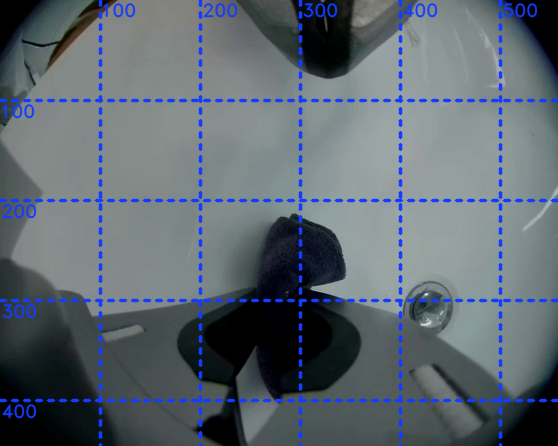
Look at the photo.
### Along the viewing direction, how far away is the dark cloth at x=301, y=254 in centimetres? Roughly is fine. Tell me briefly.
9 cm.

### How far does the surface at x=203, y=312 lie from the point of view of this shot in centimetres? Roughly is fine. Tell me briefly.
Maybe 6 cm.

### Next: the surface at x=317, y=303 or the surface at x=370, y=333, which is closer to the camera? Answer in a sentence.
The surface at x=370, y=333 is the nearer one.

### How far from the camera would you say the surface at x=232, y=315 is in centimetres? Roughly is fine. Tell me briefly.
Estimated at 7 cm.

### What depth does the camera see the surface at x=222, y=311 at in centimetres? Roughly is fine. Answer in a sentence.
It's about 7 cm away.

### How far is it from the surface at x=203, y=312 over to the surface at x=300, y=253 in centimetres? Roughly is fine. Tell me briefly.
Straight line: 7 cm.

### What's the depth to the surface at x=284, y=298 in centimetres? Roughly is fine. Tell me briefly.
8 cm or so.

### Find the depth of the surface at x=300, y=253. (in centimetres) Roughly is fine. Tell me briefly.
Around 9 cm.

